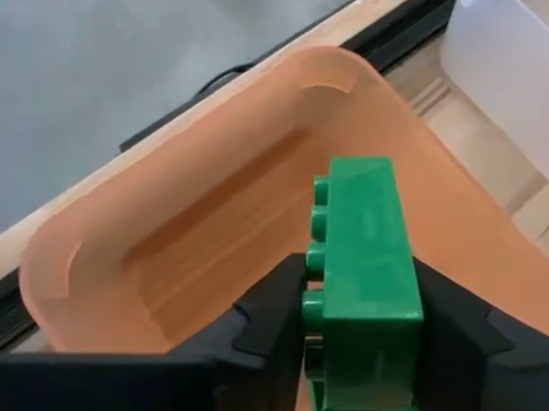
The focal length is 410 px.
Give me the range from the camera to the spot at (345, 118). About 16.5 centimeters.
The spot at (17, 10) and the spot at (298, 228): distance? About 105.5 centimeters.
i need the depth for the spot at (102, 0) About 95.9 centimeters.
From where this photo was taken, how far away is the spot at (429, 274)? About 8.9 centimeters.
Can you tell me whether the spot at (9, 172) or the spot at (298, 228) is closer to the camera? The spot at (298, 228).
Depth of the spot at (484, 323) from the viewer? About 6.6 centimeters.
Can you tell how far the spot at (17, 10) is from the camera? About 95.7 centimeters.
Tell me the distance between the spot at (429, 274) and the spot at (9, 172). About 95.0 centimeters.
